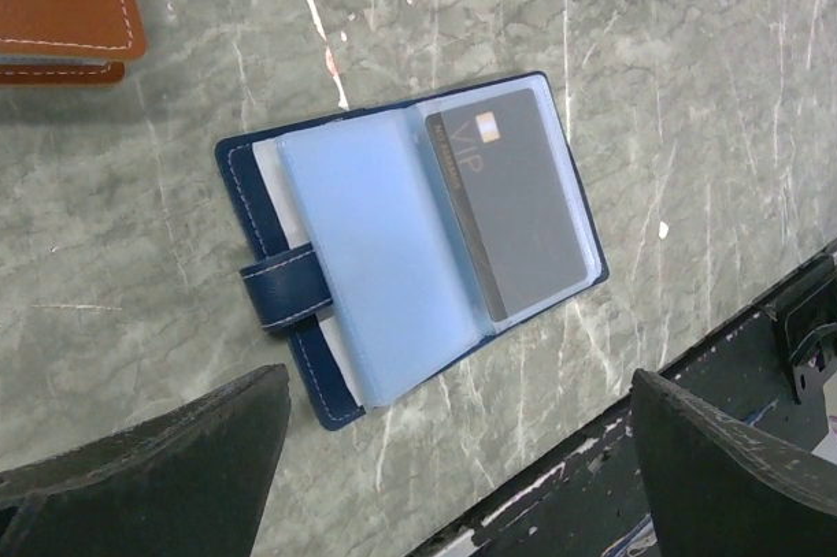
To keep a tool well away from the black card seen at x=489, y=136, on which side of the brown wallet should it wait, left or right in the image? left
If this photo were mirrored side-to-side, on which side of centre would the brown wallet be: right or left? right
